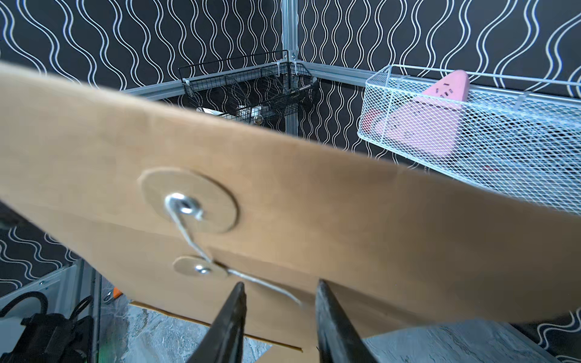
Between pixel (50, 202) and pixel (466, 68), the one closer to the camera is pixel (50, 202).
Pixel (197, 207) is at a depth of 73 mm.
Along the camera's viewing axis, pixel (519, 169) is 285 mm out.
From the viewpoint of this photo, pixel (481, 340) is 407 mm away.
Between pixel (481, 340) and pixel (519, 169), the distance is 344 mm.
